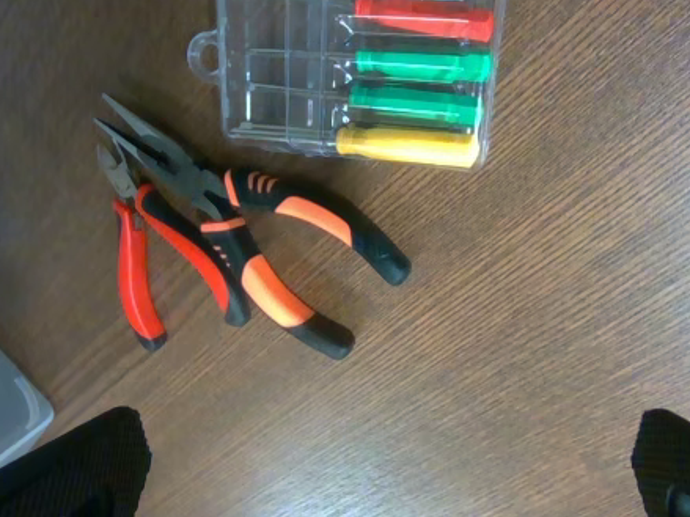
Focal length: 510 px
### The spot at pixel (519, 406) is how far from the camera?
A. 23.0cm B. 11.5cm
A

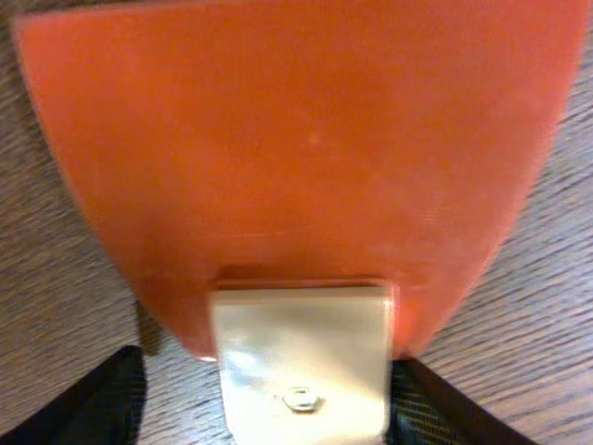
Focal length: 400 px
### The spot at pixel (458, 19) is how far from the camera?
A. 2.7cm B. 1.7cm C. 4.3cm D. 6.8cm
D

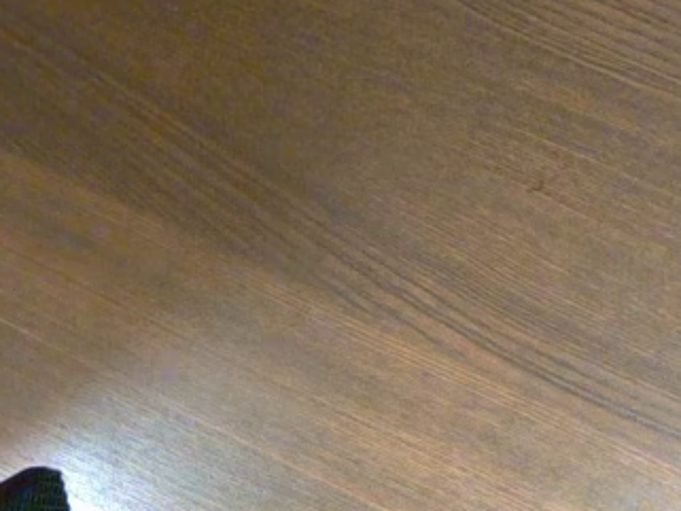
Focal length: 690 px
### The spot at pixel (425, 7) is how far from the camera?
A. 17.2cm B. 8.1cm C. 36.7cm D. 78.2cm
C

